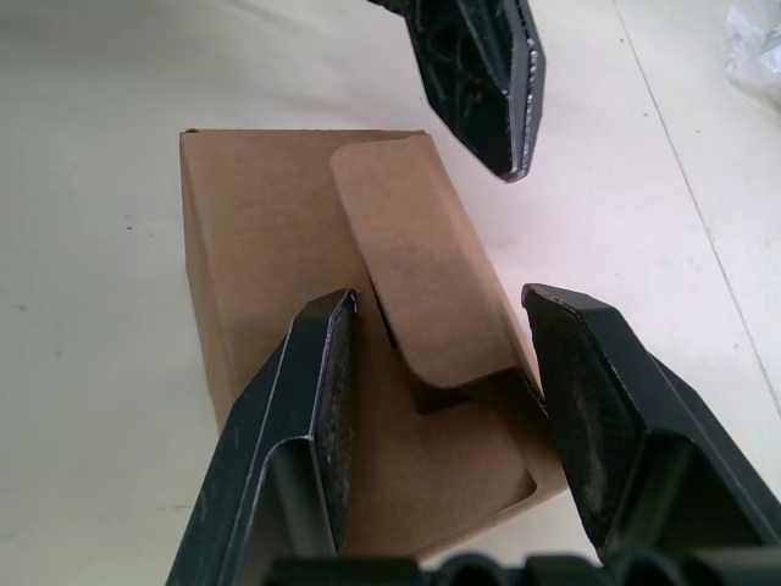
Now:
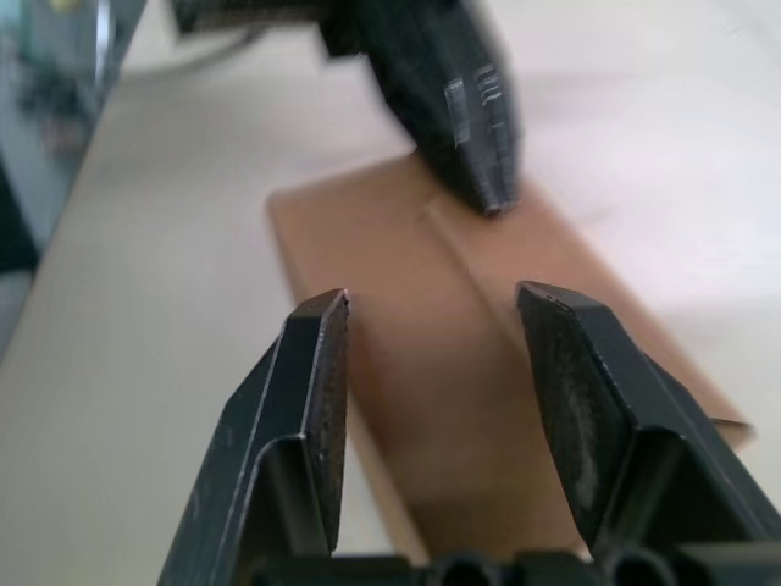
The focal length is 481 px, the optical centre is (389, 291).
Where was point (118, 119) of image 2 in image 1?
out of view
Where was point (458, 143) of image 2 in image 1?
moved
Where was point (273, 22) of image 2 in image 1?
out of view
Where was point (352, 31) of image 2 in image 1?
out of view
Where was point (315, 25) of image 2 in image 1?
out of view
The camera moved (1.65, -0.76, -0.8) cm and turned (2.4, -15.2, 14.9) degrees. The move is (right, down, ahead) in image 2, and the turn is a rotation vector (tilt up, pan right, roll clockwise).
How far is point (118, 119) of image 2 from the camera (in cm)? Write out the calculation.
Same point in image 1: out of view, so can't triangulate
Estimated depth ≈ 24.4 cm
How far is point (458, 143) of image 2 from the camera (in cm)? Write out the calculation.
Same point in image 1: it moved, so can't triangulate
Estimated depth ≈ 11.5 cm
